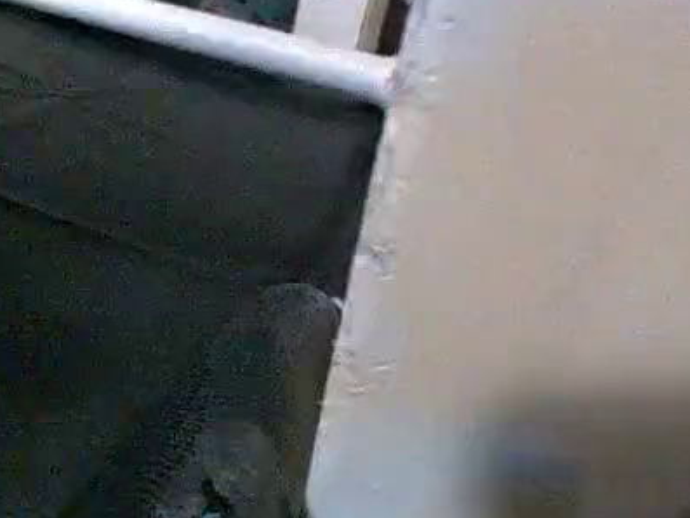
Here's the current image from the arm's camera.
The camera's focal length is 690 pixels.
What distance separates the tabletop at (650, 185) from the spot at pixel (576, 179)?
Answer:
0.6 centimeters
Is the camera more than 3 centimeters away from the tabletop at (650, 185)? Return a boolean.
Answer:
true
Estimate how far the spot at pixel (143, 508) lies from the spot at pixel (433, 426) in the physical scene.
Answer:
2.9 centimeters
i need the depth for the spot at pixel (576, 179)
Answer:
5.9 centimeters
